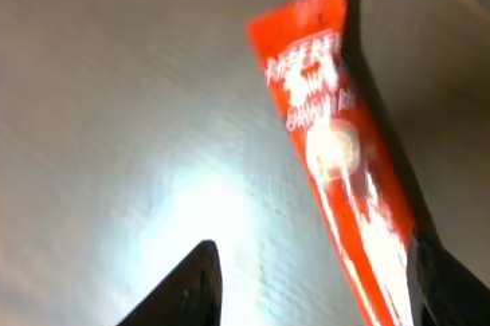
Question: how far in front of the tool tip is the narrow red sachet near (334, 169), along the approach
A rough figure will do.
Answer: Roughly 2 in

